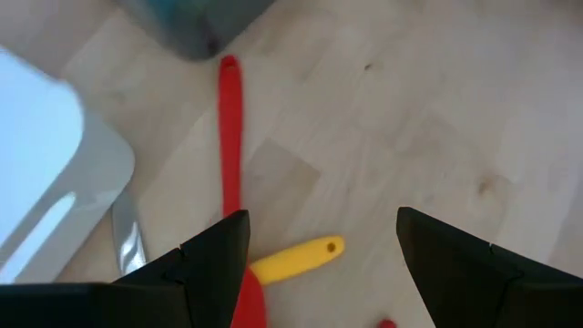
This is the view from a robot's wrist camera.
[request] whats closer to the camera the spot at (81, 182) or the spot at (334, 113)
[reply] The spot at (81, 182).
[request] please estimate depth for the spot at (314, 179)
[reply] 21.1 cm.
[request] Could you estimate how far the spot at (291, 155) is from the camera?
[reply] 21.2 cm.
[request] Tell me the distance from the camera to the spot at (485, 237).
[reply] 22.0 cm.
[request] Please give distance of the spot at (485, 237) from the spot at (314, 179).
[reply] 13.7 cm.
